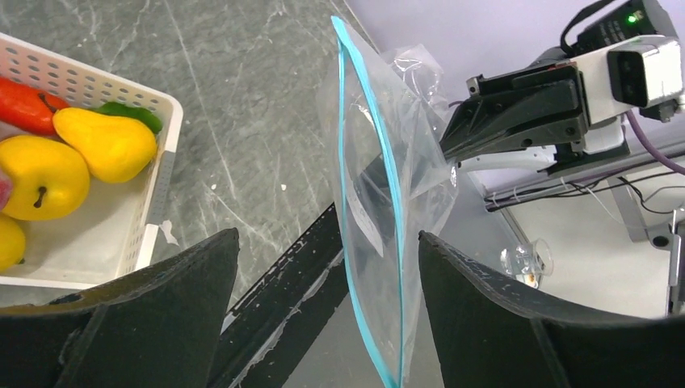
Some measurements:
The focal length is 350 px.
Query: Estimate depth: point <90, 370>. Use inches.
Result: about 2.5 in
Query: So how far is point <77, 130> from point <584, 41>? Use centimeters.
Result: about 48.3 cm
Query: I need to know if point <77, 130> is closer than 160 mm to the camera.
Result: no
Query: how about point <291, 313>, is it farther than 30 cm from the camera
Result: yes
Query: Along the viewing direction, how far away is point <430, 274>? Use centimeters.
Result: about 12.5 cm
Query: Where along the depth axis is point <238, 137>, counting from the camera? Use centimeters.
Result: about 50.9 cm
